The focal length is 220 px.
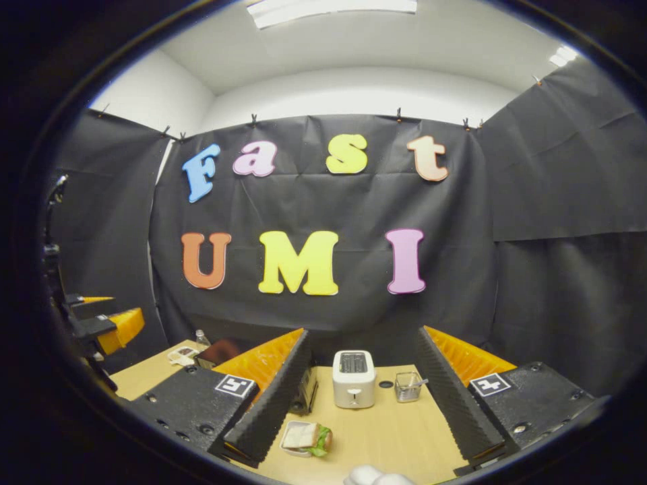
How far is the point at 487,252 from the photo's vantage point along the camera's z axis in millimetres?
774

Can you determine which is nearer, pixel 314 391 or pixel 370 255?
pixel 314 391

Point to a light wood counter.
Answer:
(387, 430)

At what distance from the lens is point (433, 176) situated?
2.821 ft

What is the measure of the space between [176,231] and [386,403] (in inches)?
52.17

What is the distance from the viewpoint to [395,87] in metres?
0.99

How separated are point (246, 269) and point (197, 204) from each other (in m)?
0.51

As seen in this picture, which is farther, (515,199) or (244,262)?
(244,262)

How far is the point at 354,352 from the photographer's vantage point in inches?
25.62

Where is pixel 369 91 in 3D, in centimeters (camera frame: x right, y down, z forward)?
(23.7, -106.4, 101.5)

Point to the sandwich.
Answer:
(304, 438)

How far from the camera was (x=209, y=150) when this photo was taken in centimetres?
102.9

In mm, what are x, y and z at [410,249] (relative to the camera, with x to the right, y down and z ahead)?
(357, 33, 849)

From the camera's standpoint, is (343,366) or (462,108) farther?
(462,108)

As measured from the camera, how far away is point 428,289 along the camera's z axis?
32.59 inches

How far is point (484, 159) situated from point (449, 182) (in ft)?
0.92

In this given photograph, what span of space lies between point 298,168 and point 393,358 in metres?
1.09

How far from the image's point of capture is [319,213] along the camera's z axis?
93.6 cm

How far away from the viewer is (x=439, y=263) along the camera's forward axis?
0.84m
